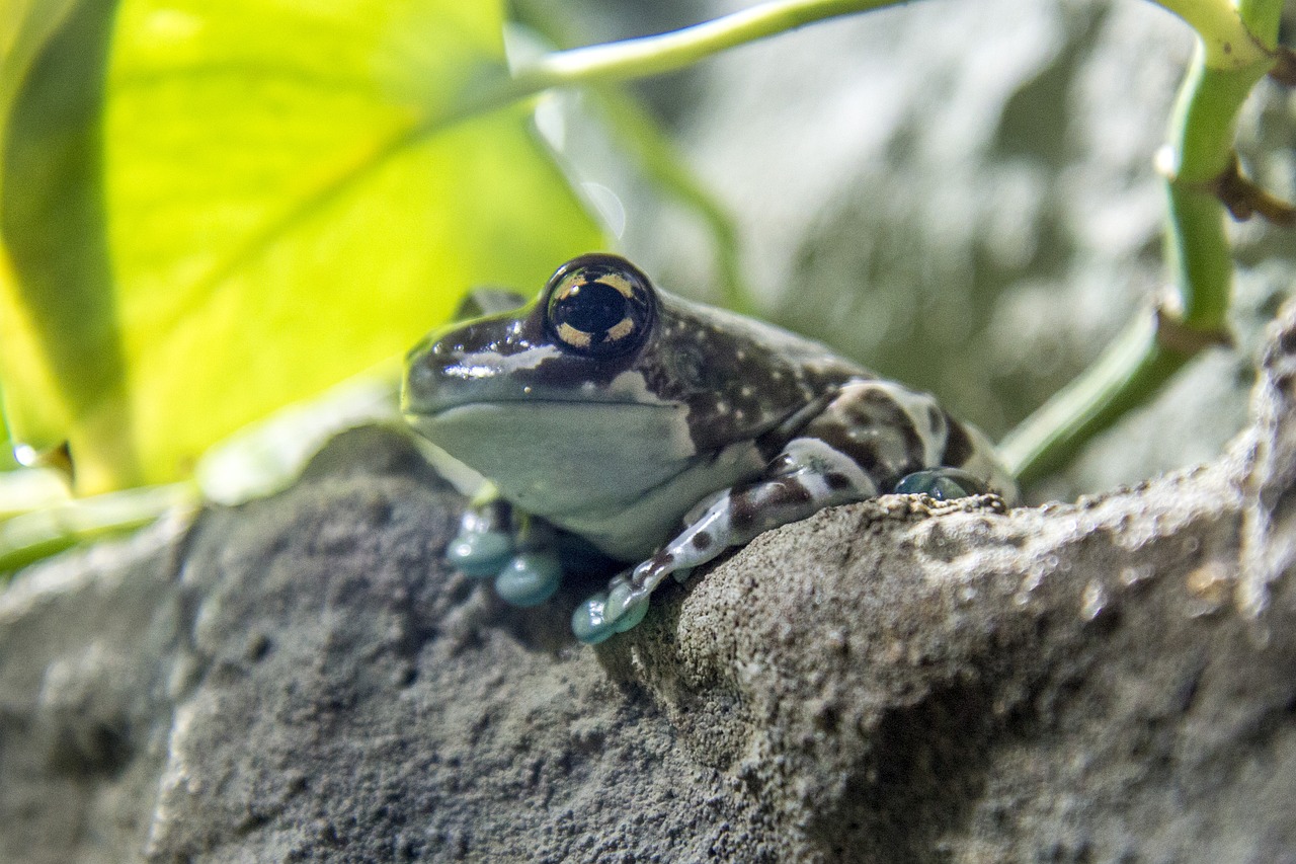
**Question:** Find the true width of the frog at pixel x=660, y=434. I need it in centimeters.
**Answer:** Approximately 3.2 cm.

**Question:** What's the distance to the frog at pixel x=660, y=434 from the camera position in centimeters?
**Answer:** Approximately 12.2 cm.

